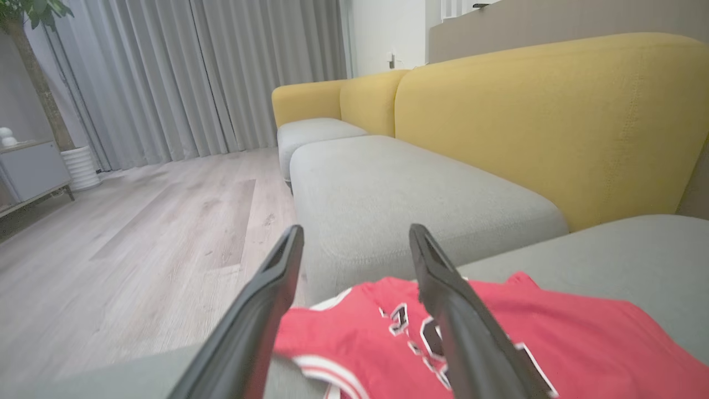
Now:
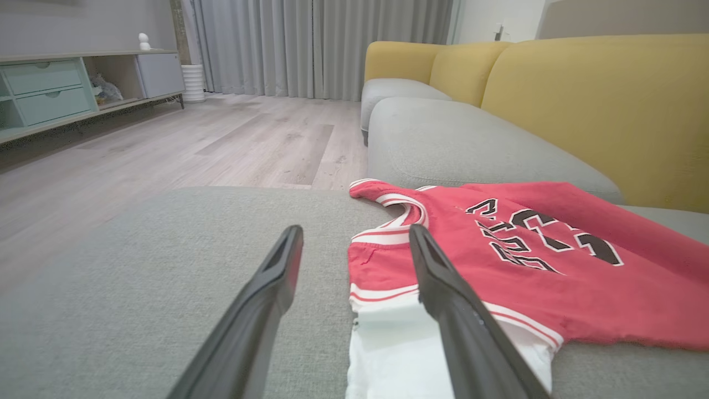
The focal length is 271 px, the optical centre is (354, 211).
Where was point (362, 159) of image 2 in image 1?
[293, 214]
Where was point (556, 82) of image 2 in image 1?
[459, 104]
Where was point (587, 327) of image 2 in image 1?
out of view
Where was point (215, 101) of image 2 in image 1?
[113, 182]
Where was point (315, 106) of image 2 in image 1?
[231, 161]
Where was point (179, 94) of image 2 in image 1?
[65, 185]
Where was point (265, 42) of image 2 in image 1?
[159, 107]
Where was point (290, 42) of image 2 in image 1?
[188, 101]
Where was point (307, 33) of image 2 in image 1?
[205, 89]
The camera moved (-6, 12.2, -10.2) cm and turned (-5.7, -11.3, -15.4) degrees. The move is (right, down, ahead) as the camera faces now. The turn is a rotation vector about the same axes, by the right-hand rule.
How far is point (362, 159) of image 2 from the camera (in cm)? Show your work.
Same point in image 1: (293, 214)
Lens distortion: small
Without the rotation = (293, 214) rotated by (5.7, 11.3, 15.4) degrees = (352, 178)
Disparity in y = 178 - 159 = 19 px
Pixels from centre = 178 - 211 = -33 px
Depth = (focal length × move down - pixels from centre × move ahead) / disparity = (271 × 12.2 - (-33) × (-10.2)) / 19 = (3306.2 - 336.6) / 19 = 2969.6 / 19 = 156.3 cm
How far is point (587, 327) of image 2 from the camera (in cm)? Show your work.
Same point in image 1: out of view, so can't triangulate
Estimated depth ≈ 18.9 cm
